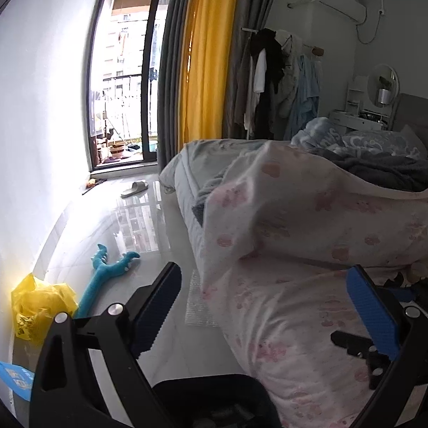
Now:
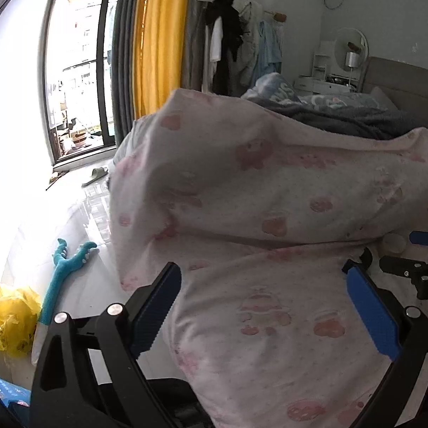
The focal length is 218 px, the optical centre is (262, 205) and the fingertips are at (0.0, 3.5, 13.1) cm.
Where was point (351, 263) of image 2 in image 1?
[390, 282]
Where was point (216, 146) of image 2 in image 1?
[304, 192]
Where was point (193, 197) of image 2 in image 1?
[282, 229]
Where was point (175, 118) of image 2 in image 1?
[275, 168]
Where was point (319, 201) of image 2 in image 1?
[370, 237]
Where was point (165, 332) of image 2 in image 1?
[248, 330]
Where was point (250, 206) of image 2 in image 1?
[324, 238]
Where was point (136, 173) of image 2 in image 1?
[242, 206]
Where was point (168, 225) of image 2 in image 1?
[255, 248]
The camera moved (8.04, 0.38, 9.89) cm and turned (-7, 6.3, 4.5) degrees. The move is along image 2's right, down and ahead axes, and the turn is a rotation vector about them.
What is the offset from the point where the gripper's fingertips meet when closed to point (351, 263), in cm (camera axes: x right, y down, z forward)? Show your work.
Match in image 1: (390, 282)
Lens distortion: too large to triangulate
Depth by eye ≈ 24.6 cm
Right of the camera ≈ 10.9 cm
Down from the camera ≈ 7.1 cm
Offset = (right, down, depth) - fingertips = (10.9, 7.1, 24.6) - (0.0, 3.5, 13.1) = (10.9, 3.6, 11.5) cm
Between the fingers? no
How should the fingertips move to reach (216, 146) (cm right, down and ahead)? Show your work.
Match in image 1: (304, 192)
Lens distortion: small
With the camera's turn undone = (304, 192) rotated by (7, -6.3, -4.5) degrees = (278, 163)
Shift in x = 278 - 216 = 62 px
Pixels from centre = 278 - 262 = 16 px
Depth = (focal length · move right - pixels from centre · move ahead) / shift = (218 · 8.04 - 16 · 9.89) / 62 = (1752.72 - 158.24) / 62 = 1594.48 / 62 = 25.7 cm
Right of the camera ≈ -5.6 cm
Down from the camera ≈ -7.2 cm
Offset = (right, down, depth) - fingertips = (-5.6, -7.2, 25.7) - (0.0, 3.5, 13.1) = (-5.6, -10.7, 12.6) cm
Between the fingers? no
